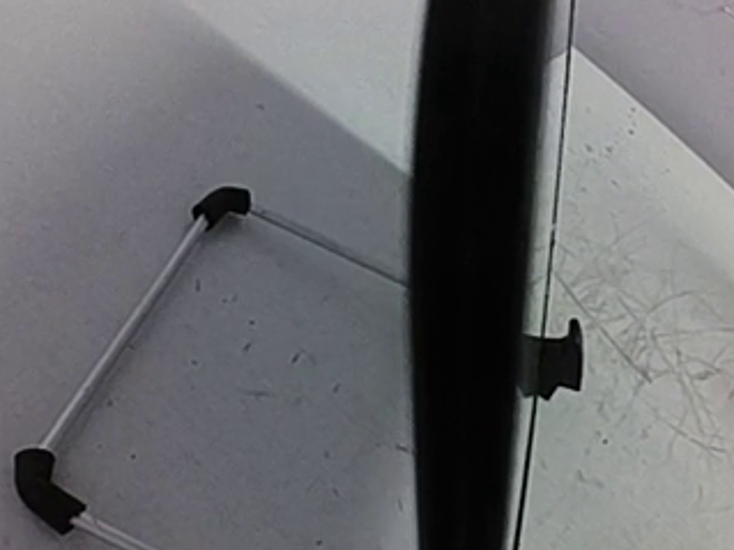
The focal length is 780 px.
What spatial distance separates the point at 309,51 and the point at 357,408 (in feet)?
0.763

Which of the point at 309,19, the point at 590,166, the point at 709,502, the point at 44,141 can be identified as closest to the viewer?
the point at 44,141

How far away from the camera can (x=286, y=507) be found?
242 mm

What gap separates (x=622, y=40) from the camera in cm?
65.6

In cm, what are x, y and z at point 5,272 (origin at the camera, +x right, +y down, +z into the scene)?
(-12.3, -0.1, 24.9)

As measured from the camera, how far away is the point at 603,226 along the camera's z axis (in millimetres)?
462

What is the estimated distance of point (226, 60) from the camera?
389 millimetres

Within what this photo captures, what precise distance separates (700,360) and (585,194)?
0.129m

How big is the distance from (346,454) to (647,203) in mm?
341

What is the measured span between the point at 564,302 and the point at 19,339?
0.856 feet

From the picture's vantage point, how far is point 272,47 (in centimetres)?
41.9

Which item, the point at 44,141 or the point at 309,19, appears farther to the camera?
the point at 309,19

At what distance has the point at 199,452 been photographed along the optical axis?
0.241m

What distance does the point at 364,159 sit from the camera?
1.277 ft

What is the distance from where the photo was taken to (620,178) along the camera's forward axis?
0.522 m

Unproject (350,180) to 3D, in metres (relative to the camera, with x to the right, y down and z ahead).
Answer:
(-0.008, -0.045, 0.371)

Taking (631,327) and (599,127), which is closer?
(631,327)

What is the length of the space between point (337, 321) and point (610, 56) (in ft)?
1.567

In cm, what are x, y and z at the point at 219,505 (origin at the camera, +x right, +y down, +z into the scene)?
(-4.6, 7.0, 23.2)

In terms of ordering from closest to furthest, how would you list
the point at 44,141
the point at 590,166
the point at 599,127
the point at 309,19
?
the point at 44,141 → the point at 309,19 → the point at 590,166 → the point at 599,127

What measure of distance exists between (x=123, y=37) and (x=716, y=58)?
1.645 feet

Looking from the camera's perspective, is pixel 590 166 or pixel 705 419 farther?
pixel 590 166

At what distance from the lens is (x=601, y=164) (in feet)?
1.707
